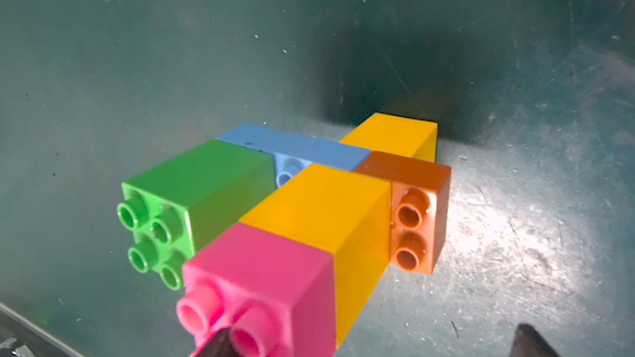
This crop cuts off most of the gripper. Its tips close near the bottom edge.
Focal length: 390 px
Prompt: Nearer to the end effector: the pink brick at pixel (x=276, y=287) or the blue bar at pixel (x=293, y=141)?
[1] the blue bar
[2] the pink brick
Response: [2] the pink brick

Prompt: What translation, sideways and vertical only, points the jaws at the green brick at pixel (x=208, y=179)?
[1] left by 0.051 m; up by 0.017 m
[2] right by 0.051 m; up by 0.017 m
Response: [1] left by 0.051 m; up by 0.017 m

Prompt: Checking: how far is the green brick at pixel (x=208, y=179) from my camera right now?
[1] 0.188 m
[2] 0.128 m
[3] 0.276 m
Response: [2] 0.128 m

